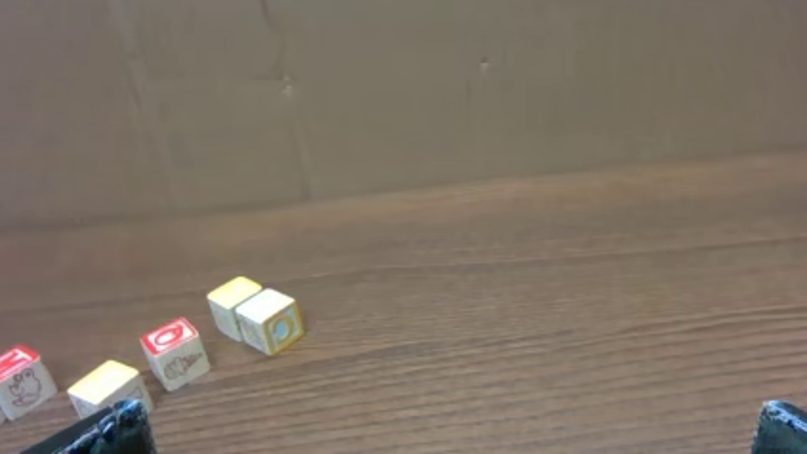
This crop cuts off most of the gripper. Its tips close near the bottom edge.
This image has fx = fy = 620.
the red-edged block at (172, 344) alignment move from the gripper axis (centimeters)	18 to the left, 17 down
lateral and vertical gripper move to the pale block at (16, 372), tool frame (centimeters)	28 to the left, 19 down
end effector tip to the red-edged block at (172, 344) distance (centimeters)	35
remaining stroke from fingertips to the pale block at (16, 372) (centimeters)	24
